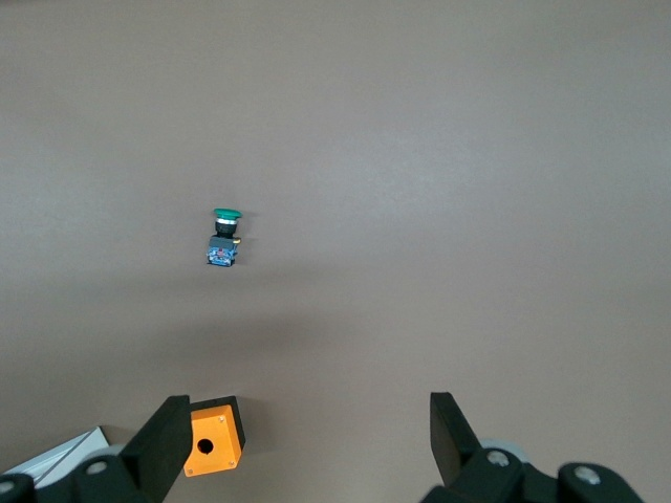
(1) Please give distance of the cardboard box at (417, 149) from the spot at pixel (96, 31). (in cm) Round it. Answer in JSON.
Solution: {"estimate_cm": null}
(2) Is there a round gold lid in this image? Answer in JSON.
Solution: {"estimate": false}
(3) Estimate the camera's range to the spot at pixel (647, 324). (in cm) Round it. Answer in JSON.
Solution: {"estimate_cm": 61}
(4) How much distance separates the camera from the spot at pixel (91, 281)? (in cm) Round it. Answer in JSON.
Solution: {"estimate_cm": 59}
